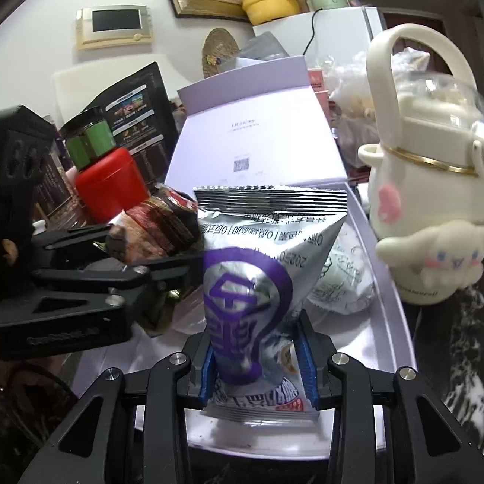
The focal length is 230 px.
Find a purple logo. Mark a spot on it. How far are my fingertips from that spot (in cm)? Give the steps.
Where the fingertips would meet: at (261, 317), depth ≈ 12.9 cm
Purple logo: at (233, 315), depth ≈ 7.7 cm
Forward = object depth - fingertip depth = 7.7 - 12.9 = -5.2 cm
Right of the fingertips ≈ -1.0 cm
Down from the fingertips ≈ -1.5 cm
Distance = sqrt(forward^2 + right^2 + down^2) = sqrt((-5.2)^2 + (-1.0)^2 + (-1.5)^2) = 5.5 cm
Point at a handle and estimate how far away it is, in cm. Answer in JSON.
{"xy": [380, 77], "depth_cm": 7.6}
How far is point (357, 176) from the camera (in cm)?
31.4
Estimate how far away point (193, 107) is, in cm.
33.2
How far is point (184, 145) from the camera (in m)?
0.30
